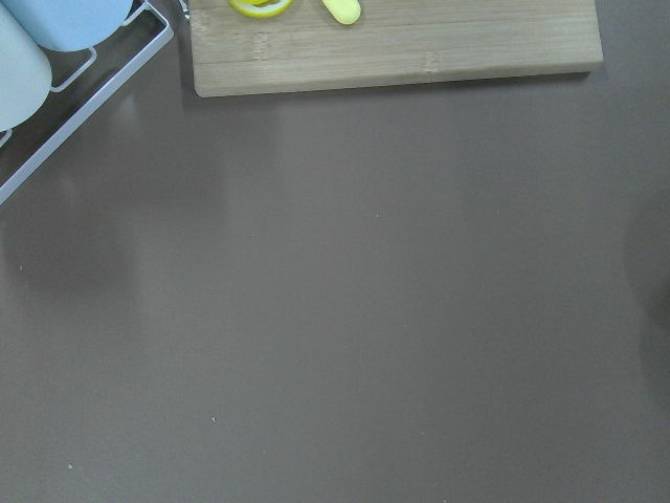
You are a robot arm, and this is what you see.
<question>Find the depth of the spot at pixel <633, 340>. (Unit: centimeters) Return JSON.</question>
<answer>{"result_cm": 39.3}</answer>
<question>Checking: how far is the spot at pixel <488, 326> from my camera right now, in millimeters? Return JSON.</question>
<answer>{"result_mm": 387}</answer>
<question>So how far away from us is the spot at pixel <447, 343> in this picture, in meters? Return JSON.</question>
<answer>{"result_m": 0.384}</answer>
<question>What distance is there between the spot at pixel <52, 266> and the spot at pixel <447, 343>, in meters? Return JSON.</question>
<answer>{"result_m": 0.309}</answer>
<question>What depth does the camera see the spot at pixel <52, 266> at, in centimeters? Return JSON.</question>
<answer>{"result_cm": 36.9}</answer>
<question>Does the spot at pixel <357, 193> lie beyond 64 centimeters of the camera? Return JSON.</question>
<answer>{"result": false}</answer>
